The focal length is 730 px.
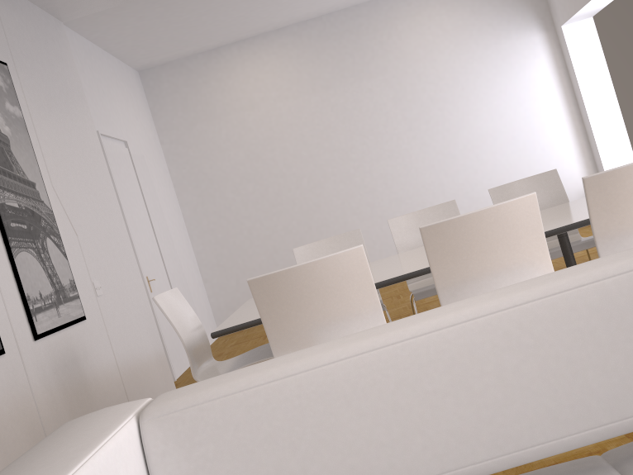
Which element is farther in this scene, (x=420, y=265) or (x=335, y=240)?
(x=335, y=240)

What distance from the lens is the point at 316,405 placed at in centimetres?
120

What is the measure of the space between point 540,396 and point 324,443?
36cm

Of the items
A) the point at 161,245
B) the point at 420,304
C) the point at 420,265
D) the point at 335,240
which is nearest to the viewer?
the point at 420,265

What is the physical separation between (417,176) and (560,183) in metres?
4.46

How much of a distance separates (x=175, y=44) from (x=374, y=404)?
7999 millimetres

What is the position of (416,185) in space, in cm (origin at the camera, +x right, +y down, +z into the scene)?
(127, -66, 919)

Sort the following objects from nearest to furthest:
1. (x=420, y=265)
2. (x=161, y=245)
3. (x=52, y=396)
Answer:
1. (x=420, y=265)
2. (x=52, y=396)
3. (x=161, y=245)

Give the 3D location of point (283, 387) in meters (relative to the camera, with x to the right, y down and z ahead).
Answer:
(-0.05, 0.25, 1.22)

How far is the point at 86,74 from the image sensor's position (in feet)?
23.5

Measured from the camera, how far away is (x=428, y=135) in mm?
9161

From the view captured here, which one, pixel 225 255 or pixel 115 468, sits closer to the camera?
pixel 115 468

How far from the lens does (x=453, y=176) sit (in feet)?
30.1

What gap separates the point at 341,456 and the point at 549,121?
8603 millimetres

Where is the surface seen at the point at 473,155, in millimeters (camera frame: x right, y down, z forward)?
(1976, -1032, 9146)

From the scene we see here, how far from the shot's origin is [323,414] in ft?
3.93

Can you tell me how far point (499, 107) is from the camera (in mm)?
9110

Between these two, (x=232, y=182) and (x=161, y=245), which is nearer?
(x=161, y=245)

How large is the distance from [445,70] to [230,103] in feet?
8.96

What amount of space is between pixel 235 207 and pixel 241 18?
2.34 meters

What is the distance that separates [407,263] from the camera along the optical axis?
3.67 metres

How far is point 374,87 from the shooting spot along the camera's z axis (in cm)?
918

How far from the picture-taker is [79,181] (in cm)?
563
